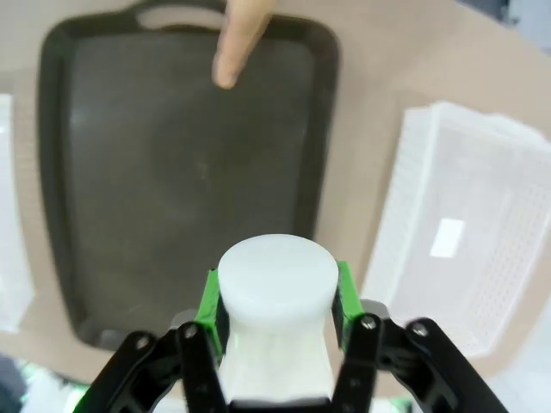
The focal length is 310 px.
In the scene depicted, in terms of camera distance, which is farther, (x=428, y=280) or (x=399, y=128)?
(x=428, y=280)

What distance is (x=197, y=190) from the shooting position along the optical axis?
0.30 meters

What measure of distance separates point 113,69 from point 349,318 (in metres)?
0.29

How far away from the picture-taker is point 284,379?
13.5 cm

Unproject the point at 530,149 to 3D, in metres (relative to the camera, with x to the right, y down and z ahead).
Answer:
(0.320, -0.081, 0.293)

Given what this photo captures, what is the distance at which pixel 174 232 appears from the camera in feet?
1.04

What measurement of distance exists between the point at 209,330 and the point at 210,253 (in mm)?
214

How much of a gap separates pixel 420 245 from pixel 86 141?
396mm

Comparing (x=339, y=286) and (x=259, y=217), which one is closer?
(x=339, y=286)

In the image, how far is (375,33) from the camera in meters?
0.26

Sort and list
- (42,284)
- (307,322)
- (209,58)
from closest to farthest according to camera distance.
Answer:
(307,322) < (209,58) < (42,284)

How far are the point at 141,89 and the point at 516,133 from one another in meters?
0.38

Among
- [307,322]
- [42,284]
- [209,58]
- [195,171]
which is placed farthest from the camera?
[42,284]

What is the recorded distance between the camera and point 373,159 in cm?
31.1

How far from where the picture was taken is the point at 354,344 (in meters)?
0.10

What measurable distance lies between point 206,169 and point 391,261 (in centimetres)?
20.6

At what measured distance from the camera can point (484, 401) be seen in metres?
0.07

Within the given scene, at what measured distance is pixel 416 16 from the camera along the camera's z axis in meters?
0.26

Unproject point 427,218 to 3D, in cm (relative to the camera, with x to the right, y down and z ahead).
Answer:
(17.9, 0.5, 34.1)

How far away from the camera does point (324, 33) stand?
0.24m

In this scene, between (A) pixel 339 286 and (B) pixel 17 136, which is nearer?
(A) pixel 339 286

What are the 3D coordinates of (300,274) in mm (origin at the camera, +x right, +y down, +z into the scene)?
(11, 27, 138)

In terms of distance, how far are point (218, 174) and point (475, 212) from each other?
319mm
